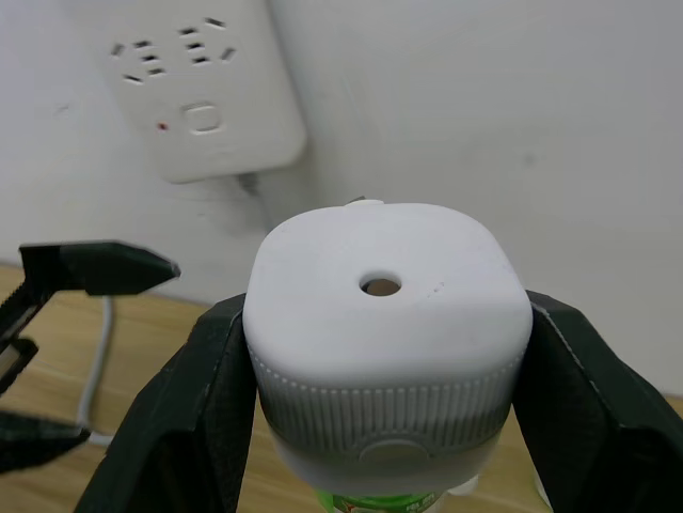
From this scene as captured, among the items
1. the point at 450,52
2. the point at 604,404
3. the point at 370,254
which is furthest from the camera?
the point at 450,52

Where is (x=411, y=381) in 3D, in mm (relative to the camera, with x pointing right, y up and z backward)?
(11, -19, -66)

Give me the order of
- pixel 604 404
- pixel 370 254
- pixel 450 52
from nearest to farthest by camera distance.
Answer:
pixel 604 404
pixel 370 254
pixel 450 52

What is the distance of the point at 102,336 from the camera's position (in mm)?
391

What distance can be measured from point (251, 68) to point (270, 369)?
0.567 feet

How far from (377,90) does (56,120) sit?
0.249 metres

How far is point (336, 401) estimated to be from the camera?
67mm

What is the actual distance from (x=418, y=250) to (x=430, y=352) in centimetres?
2.4

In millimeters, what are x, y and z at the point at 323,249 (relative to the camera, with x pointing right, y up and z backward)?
(-3, 2, -87)

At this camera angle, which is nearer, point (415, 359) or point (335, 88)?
point (415, 359)

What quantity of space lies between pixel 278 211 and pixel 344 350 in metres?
0.227

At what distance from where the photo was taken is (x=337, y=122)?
0.229m

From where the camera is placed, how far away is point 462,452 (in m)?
0.078

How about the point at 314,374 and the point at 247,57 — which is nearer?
the point at 314,374

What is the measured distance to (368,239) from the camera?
0.089 m

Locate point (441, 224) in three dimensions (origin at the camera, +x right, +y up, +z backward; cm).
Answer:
(2.2, 0.8, -9.3)

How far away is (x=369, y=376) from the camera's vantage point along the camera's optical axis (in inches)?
2.58

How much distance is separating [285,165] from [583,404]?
199 millimetres

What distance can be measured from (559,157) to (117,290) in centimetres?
22.8

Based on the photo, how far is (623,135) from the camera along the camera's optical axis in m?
0.187

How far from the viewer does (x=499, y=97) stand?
194 millimetres

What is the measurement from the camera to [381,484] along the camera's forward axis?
3.09 inches

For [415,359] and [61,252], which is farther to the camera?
[61,252]
